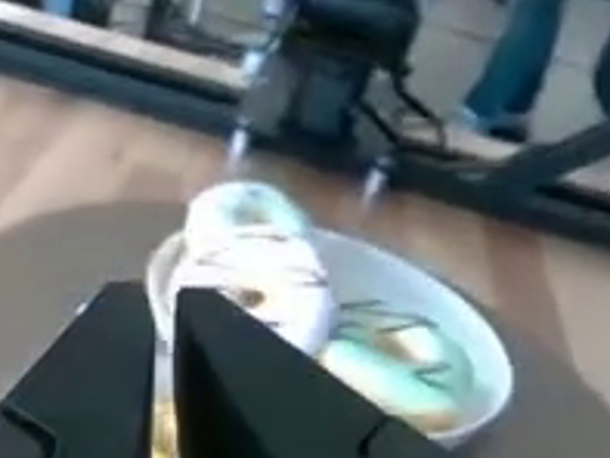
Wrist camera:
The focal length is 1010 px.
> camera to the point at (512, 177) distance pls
About 0.854 meters
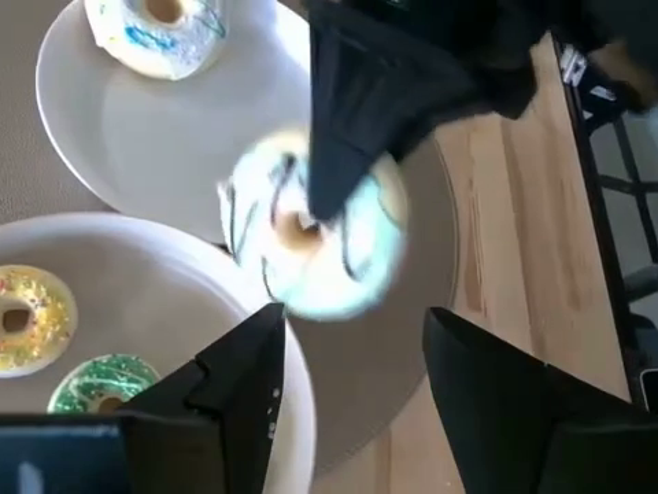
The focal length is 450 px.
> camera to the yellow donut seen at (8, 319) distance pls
About 0.188 meters
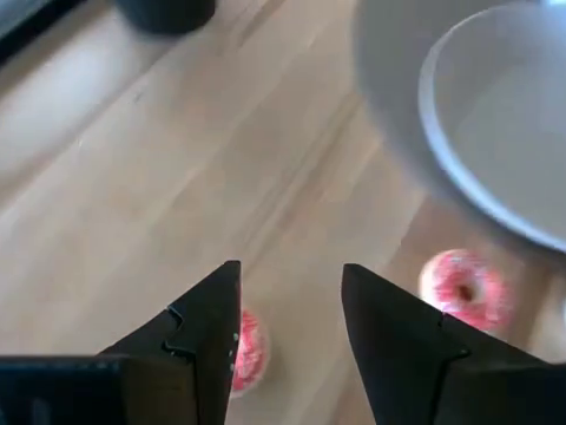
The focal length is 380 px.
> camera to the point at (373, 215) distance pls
About 0.245 meters
